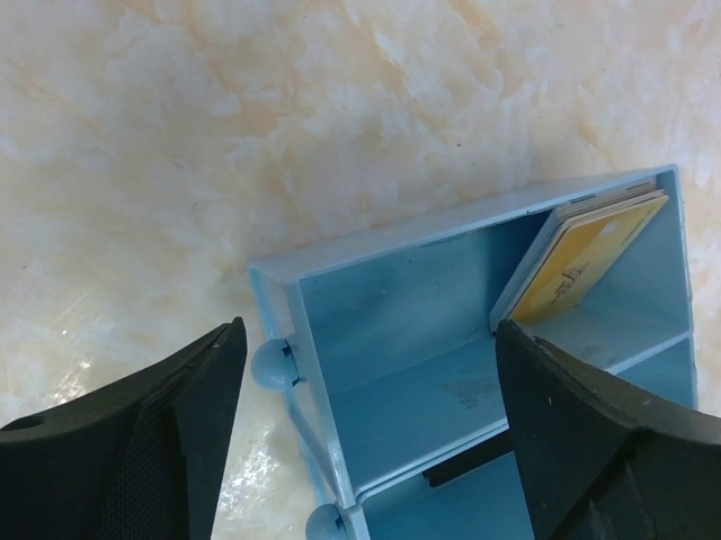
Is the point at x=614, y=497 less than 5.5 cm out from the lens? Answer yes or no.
No.
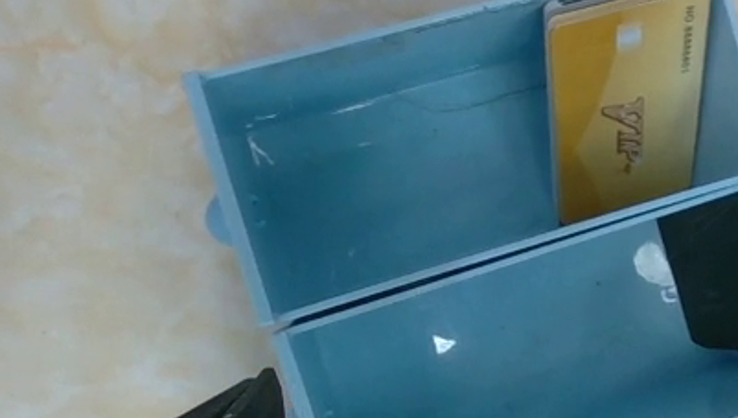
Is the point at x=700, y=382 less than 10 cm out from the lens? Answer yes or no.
No.
